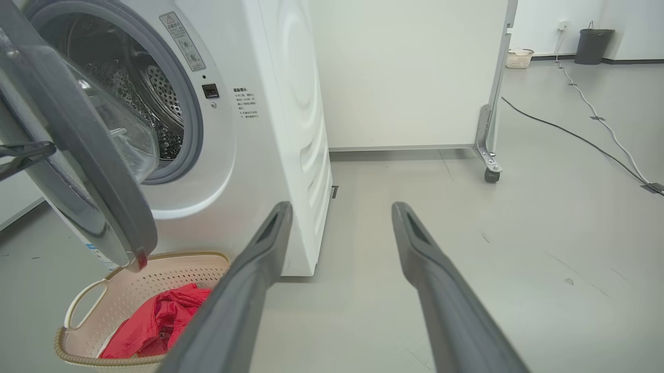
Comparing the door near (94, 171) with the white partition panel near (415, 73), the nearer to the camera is the door.
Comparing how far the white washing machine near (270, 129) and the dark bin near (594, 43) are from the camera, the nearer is the white washing machine.
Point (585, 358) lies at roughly 36.6 cm from the camera.
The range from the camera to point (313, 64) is 70.1 cm.
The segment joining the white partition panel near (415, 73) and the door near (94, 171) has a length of 87.7 cm.
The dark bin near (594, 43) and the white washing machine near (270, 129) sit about 273.3 cm from each other.
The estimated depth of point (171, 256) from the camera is 54.6 cm.
